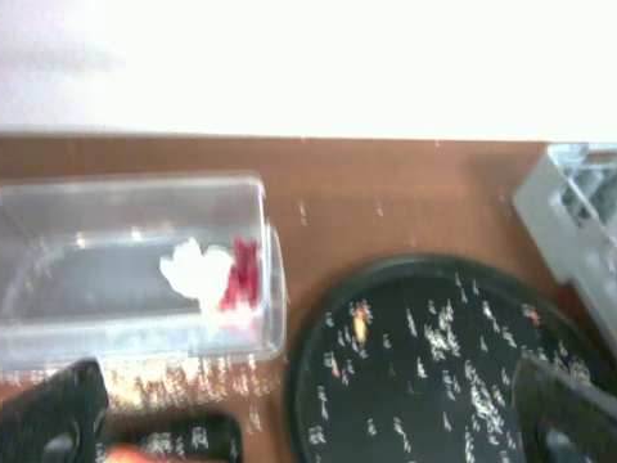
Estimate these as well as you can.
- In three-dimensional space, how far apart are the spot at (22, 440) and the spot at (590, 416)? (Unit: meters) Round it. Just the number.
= 0.10
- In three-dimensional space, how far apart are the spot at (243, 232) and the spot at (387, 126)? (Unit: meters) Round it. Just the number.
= 0.33
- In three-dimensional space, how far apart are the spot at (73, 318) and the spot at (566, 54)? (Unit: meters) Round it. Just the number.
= 0.78
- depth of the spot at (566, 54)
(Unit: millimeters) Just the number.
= 637
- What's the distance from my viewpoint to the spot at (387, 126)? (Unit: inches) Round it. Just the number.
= 29
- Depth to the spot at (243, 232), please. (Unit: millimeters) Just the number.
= 573
